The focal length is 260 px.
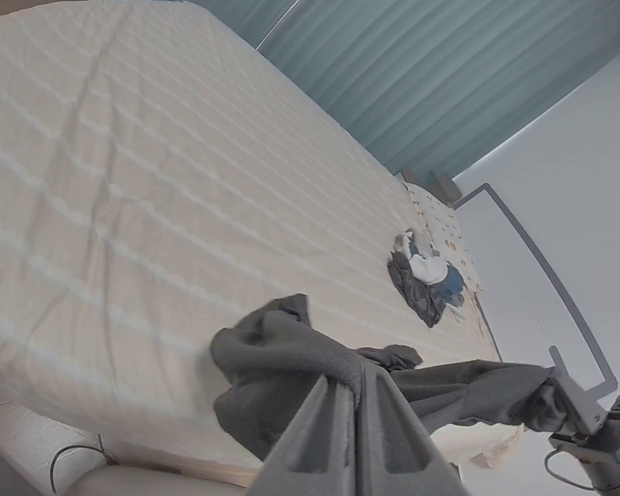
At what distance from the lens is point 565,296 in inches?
33.96

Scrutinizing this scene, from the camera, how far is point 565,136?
115.1 centimetres

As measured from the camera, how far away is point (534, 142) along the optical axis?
4.451 feet

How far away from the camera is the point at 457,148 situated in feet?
5.642

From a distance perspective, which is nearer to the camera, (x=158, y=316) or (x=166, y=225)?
(x=158, y=316)

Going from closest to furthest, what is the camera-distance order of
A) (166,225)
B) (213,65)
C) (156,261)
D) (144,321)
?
1. (144,321)
2. (156,261)
3. (166,225)
4. (213,65)

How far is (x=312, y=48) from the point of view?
4.442 ft

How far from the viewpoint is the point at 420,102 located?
1515 mm

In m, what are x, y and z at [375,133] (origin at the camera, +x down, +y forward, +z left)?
(-0.803, 1.712, -0.440)

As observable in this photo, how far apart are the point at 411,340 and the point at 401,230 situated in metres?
0.546

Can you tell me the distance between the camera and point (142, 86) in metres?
0.456

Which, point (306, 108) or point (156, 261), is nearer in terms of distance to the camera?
point (156, 261)

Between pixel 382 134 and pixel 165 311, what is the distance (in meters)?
1.791

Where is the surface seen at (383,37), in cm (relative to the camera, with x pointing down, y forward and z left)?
(-125.6, 125.7, -39.4)

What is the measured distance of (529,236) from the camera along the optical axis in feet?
3.763

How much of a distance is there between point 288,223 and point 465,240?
4.540ft

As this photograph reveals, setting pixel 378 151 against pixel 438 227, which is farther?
pixel 378 151

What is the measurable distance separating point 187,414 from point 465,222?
1776 millimetres

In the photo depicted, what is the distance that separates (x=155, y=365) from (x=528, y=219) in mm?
1718

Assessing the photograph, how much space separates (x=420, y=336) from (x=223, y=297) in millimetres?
557

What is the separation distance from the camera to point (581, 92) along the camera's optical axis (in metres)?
1.104

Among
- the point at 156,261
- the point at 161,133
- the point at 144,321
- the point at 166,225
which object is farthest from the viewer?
the point at 161,133

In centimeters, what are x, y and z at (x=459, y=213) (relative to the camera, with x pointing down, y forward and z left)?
(-23.3, 163.7, -102.9)
